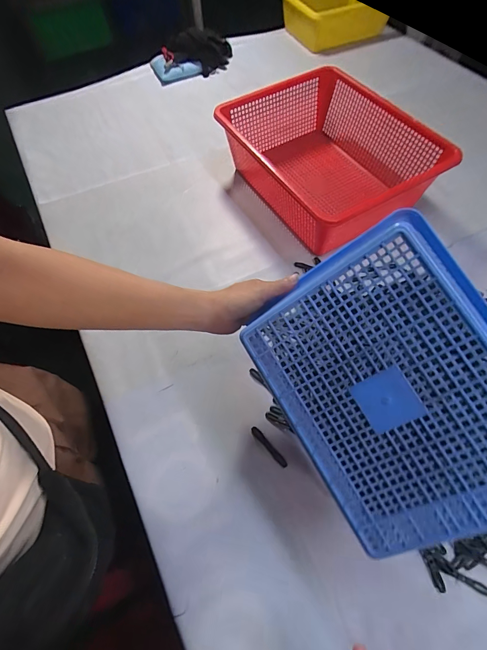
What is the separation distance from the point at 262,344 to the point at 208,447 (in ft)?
0.72

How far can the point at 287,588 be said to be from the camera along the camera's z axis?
381 millimetres

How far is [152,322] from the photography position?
0.36m

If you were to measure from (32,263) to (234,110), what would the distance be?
1.737ft

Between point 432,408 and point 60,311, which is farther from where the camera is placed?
point 60,311

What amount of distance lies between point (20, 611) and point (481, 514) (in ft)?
1.22

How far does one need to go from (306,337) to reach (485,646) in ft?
1.31

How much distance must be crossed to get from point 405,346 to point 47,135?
965 mm

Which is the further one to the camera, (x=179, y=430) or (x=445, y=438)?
(x=179, y=430)

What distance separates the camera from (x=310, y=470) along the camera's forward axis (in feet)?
1.43

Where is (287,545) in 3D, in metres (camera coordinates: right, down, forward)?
(0.055, 0.276, 0.402)

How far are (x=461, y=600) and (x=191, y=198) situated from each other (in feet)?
2.59

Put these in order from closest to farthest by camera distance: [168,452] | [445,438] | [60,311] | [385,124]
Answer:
[445,438] → [60,311] → [168,452] → [385,124]

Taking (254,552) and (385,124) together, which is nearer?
(254,552)

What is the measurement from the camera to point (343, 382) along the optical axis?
296mm

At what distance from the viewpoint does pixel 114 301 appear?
335 millimetres

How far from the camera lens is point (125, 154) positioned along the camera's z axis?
80.0 cm

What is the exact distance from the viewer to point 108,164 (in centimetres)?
78.4

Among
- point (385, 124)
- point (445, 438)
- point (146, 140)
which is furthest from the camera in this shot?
point (146, 140)

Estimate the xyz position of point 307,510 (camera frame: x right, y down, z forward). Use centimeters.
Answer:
(8.3, 24.1, 41.8)

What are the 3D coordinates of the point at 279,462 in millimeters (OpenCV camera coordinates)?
(51, 191, 446)

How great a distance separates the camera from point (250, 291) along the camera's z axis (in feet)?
1.23

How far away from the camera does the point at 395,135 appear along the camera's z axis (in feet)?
2.00
